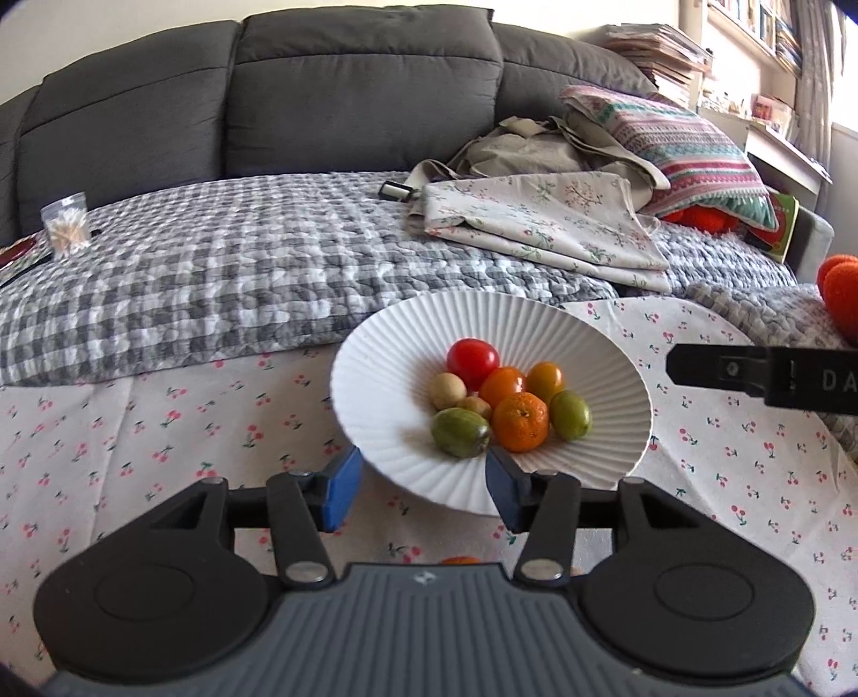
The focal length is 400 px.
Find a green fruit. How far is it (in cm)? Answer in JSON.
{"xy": [460, 431], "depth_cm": 22.8}
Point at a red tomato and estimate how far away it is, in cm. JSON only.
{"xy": [472, 359], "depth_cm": 28.5}
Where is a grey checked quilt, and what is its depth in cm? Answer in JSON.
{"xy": [192, 274], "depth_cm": 32.3}
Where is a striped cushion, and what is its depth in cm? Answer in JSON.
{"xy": [704, 165], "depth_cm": 49.5}
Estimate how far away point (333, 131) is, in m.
0.678
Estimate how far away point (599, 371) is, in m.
0.286
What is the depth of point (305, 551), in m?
0.066
